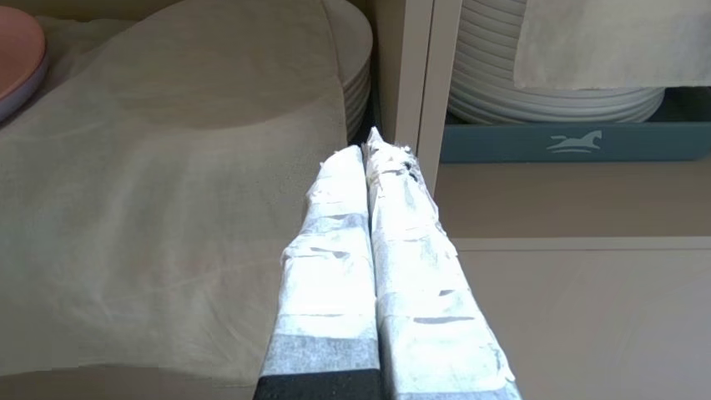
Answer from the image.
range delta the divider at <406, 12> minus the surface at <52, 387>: -31 centimeters
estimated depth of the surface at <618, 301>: 48 centimeters
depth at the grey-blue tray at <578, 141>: 46 centimeters
